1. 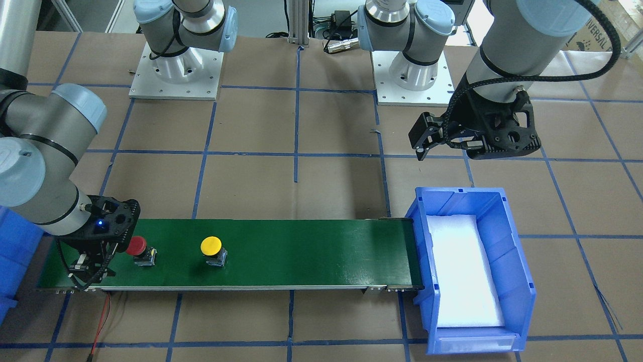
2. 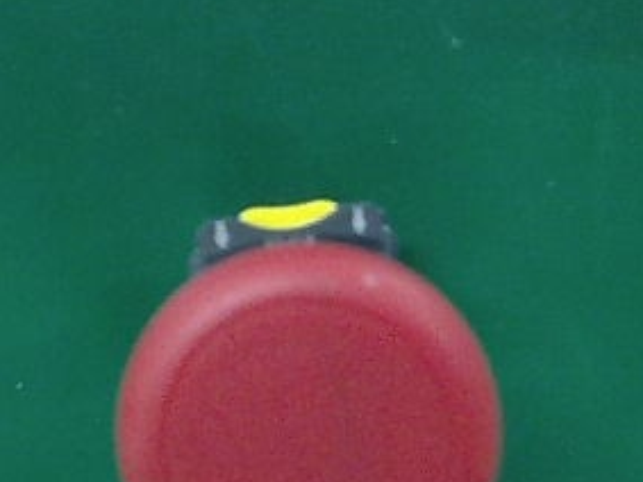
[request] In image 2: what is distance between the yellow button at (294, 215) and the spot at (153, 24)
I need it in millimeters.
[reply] 37
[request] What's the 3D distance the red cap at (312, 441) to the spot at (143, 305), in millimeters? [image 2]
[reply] 44
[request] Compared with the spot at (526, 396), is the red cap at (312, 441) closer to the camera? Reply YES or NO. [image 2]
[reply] YES.
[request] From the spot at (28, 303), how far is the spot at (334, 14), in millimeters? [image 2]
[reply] 68
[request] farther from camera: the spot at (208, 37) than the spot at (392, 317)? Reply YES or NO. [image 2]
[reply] YES.
